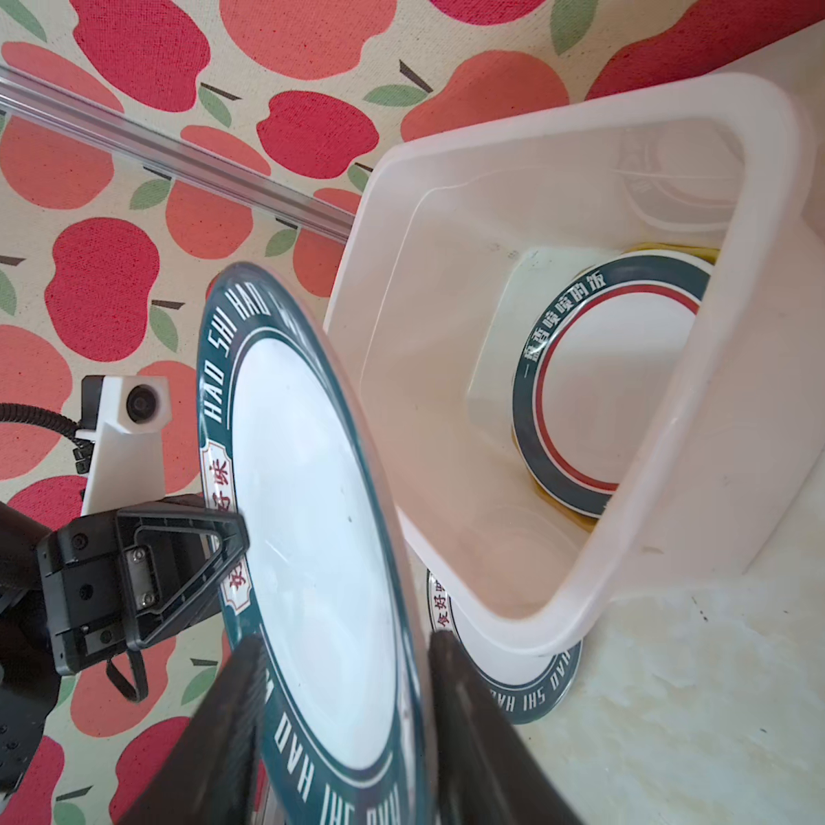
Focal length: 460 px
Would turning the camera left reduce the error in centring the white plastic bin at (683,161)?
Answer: No.
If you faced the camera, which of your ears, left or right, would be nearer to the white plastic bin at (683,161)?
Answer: Left.
